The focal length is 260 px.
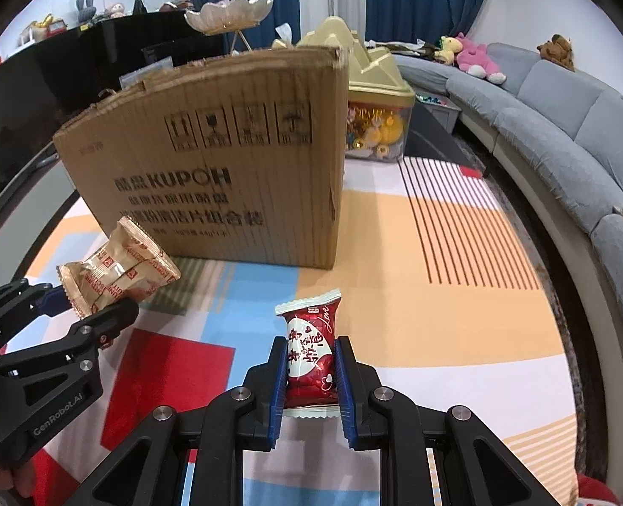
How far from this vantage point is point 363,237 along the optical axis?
23.2 cm

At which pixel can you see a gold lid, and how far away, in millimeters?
(379, 76), 250 millimeters

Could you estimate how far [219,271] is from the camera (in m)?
0.210

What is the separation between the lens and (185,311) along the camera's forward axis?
185 millimetres

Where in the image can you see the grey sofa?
(562,121)

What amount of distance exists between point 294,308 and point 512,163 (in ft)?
3.797

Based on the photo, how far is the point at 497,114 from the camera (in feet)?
2.680

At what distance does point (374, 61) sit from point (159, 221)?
0.292m

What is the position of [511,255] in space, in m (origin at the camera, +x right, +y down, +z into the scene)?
(0.211, -0.002, 0.217)

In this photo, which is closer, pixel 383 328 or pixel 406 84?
pixel 383 328

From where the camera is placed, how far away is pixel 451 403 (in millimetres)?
132

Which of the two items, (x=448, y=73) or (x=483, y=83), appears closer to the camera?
(x=483, y=83)

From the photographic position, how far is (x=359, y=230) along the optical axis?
23.9 centimetres

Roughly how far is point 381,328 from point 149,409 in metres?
0.175

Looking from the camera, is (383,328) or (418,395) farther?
(383,328)

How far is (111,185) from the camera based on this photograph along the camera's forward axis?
0.161 m

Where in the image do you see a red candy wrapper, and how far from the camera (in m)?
(310, 355), 0.105 m

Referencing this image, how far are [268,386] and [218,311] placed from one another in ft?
0.399

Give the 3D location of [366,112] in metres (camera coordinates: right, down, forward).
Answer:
(0.066, -0.171, 0.279)

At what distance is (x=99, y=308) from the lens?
118mm
